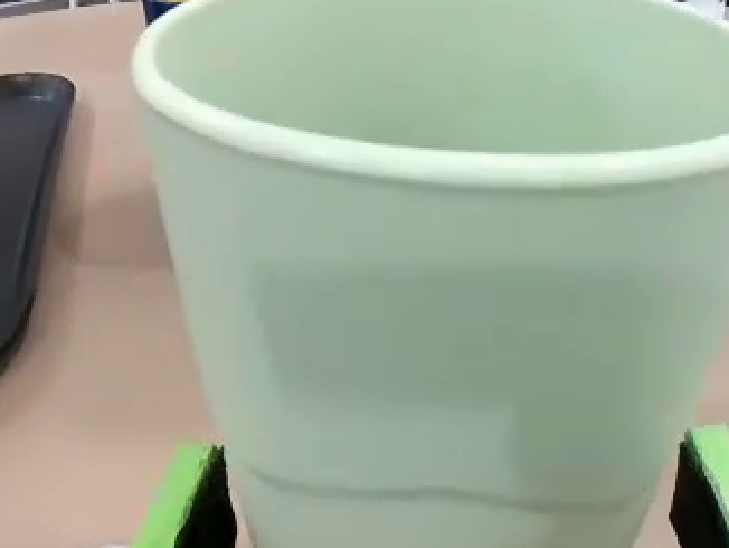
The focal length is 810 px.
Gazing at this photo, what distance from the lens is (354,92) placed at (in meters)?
0.125

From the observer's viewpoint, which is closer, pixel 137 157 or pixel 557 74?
pixel 557 74

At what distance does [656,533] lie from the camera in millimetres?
219

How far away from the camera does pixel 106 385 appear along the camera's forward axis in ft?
0.918

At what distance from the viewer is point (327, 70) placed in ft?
0.402

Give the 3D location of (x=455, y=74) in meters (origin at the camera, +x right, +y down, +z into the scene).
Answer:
(0.014, -0.032, 0.126)

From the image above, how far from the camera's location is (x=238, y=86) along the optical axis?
113 mm

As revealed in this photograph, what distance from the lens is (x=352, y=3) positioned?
12.0 centimetres

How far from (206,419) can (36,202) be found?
0.582 feet

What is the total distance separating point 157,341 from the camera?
30.0cm

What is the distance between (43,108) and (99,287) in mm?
225

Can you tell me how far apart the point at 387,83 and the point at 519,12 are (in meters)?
0.024

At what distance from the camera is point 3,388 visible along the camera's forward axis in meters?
0.277

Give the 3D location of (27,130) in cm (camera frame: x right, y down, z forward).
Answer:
(-21.0, -8.5, 46.8)

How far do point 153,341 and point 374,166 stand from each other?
0.254 m
